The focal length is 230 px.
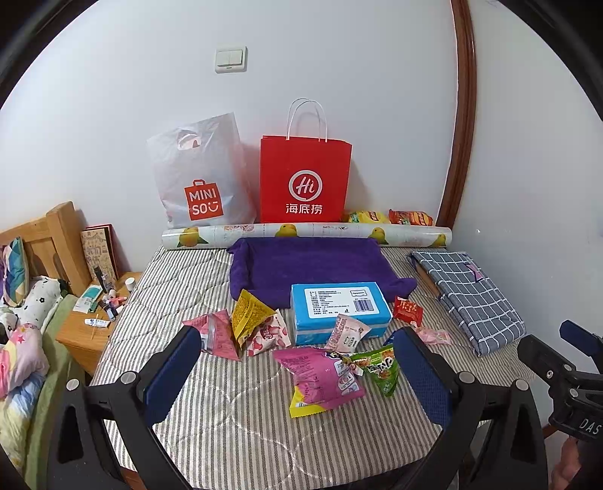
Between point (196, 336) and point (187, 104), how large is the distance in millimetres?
679

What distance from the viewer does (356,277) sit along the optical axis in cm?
51.5

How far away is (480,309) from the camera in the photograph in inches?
15.67

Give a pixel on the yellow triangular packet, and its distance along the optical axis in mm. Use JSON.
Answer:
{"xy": [248, 310], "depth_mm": 337}

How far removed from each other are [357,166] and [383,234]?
0.784ft

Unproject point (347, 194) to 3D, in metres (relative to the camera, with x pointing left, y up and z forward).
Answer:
(-0.164, 0.221, 0.724)

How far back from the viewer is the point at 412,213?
730 mm

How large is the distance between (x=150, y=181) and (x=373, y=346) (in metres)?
0.755

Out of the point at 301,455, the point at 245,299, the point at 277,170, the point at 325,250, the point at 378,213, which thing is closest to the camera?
the point at 301,455

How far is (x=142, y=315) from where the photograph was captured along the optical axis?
370 millimetres

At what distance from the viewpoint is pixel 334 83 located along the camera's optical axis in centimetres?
51.6

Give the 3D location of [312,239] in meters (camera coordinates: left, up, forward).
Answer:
(-0.038, 0.058, 0.587)

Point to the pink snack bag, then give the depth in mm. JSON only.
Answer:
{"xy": [320, 377], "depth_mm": 259}

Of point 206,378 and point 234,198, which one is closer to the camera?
point 206,378

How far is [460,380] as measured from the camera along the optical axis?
61 mm

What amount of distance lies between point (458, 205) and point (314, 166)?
24.01 inches

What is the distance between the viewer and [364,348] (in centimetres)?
35.8

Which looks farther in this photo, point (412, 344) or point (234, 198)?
point (234, 198)

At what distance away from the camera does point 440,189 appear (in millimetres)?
745
